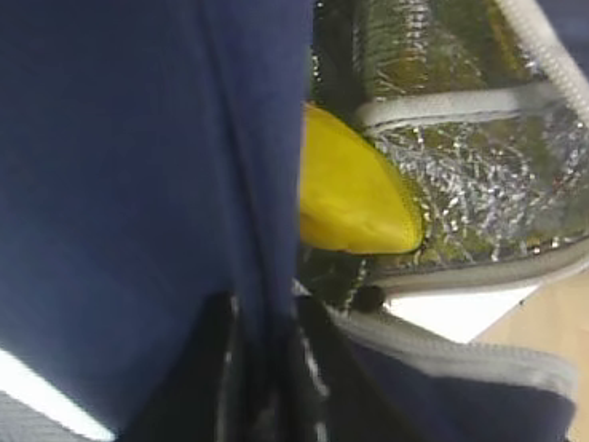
Question: what is distance of the spot at pixel (450,182) to the camera
Answer in a sentence.
Answer: The camera is separated from the spot at pixel (450,182) by 0.222 m.

Question: How far away does the spot at pixel (390,441) sit from the point where this was shot? Answer in a sentence.
Answer: From the viewpoint of this photo, the spot at pixel (390,441) is 0.082 m away.

Question: I need to know which is nearer the camera, the spot at pixel (455,243) or the spot at pixel (214,385). Answer in a sentence.
Answer: Checking the spot at pixel (455,243) against the spot at pixel (214,385), the one with less depth is the spot at pixel (214,385).

Question: Which object lies further away from the lens, the spot at pixel (308,343) or the spot at pixel (476,232)? Answer in a sentence.
Answer: When the spot at pixel (308,343) and the spot at pixel (476,232) are compared by camera distance, the farther is the spot at pixel (476,232).

Question: What's the depth of the spot at pixel (351,398) in this frame? Answer in a sentence.
Answer: The spot at pixel (351,398) lies at roughly 0.090 m from the camera.

